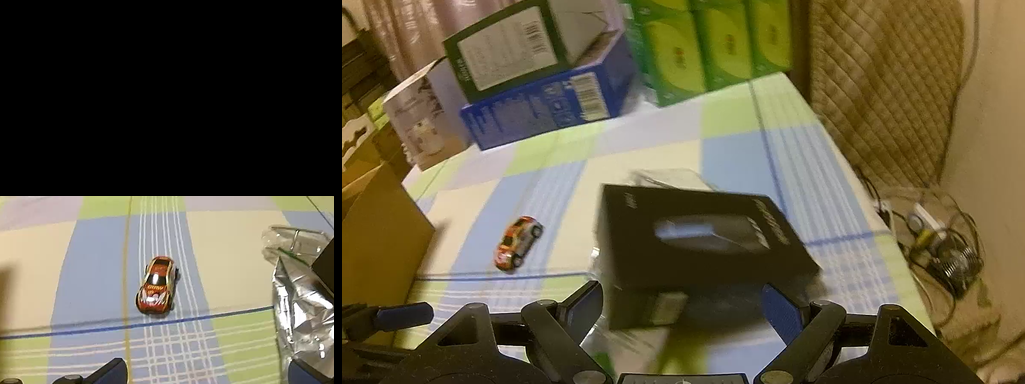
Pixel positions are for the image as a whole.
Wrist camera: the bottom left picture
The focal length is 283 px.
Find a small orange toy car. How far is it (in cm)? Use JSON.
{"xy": [157, 290], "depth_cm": 24.4}
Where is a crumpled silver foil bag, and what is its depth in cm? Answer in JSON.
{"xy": [311, 323], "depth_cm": 22.4}
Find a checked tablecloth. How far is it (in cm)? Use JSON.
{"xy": [101, 236], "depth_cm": 31.3}
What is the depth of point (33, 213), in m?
0.332
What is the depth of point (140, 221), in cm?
34.1
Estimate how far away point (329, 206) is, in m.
0.444
